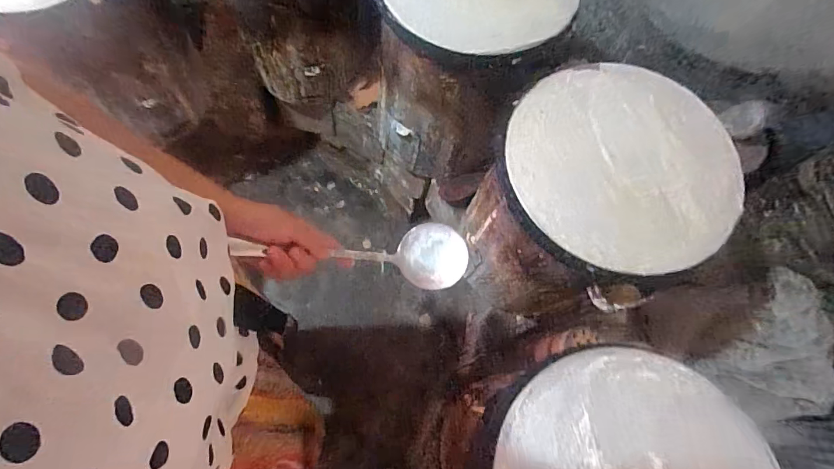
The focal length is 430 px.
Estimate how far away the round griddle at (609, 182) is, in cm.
73.4
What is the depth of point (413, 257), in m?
0.515
